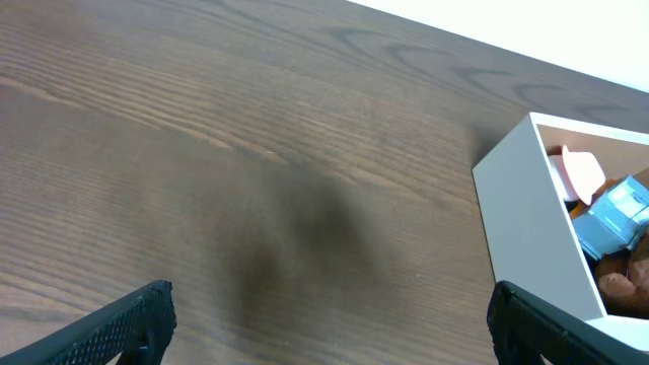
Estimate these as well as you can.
**Question:** Would the hand remain short of the brown plush toy following a 20 centimetres forward move along its axis? Answer yes or no.
**Answer:** no

**Question:** By how much, and which way, is the brown plush toy off to the side of the gripper? Give it in centimeters. Count left as positive.
**Answer:** -27.0

